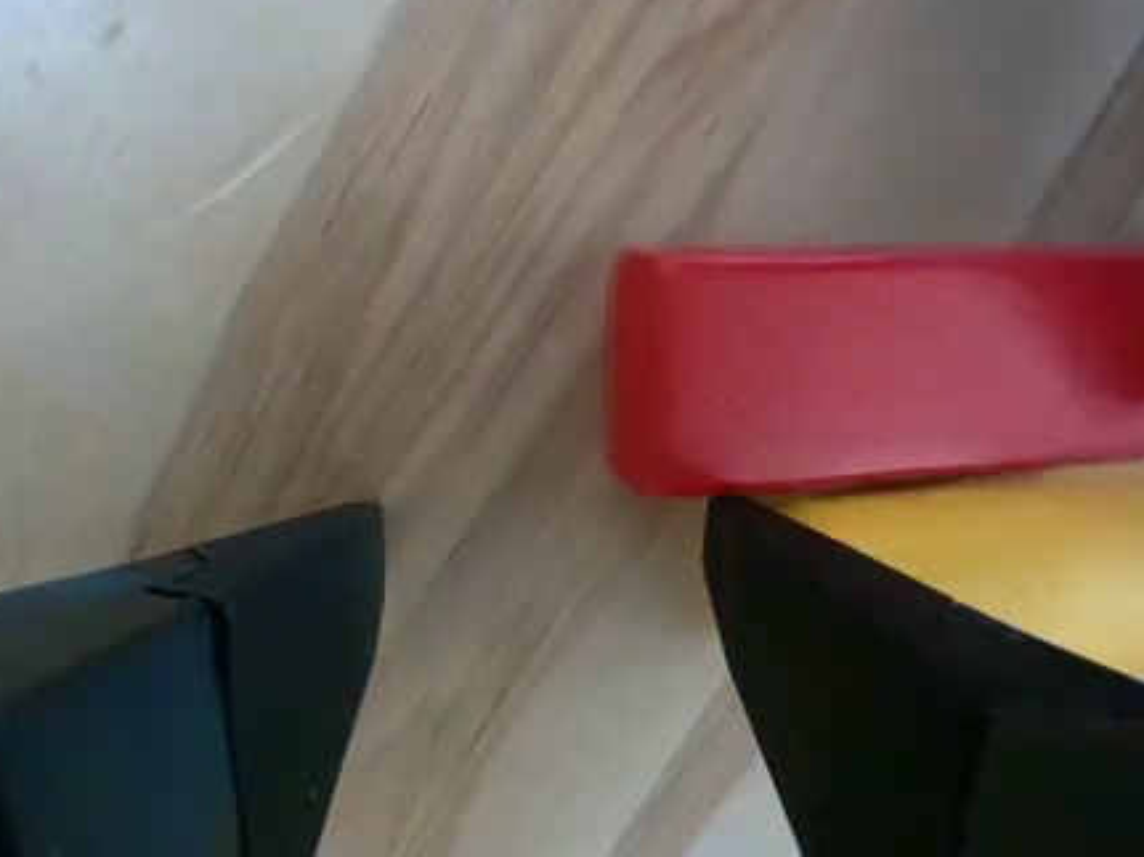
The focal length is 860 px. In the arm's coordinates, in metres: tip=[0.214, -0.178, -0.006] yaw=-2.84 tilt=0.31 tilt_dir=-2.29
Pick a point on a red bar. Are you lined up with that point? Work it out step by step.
Red bar: pixel (903, 367)
Spot straight below the gripper: (527, 528)
Gap right in the image ≈ 0.044 m
Gap up in the image ≈ 0.022 m
Image right, in the arm's axes = (cos(yaw), sin(yaw)) = (cos(-2.84), sin(-2.84)) = (-0.955, -0.297)
Image up, in the arm's axes = (-sin(yaw), cos(yaw)) = (0.297, -0.955)
Move = gap right × image right + gap up × image up = 0.044 × (-0.955, -0.297) + 0.022 × (0.297, -0.955) = (-0.035, -0.034) m
Goal = tip + move = (0.214, -0.178) + (-0.035, -0.034) = (0.179, -0.212) m
Length of the move = √((-0.035)² + (-0.034)²) = 0.049 m
Lined up (within 0.02 m)? 0.049 ≥ 0.02, so no
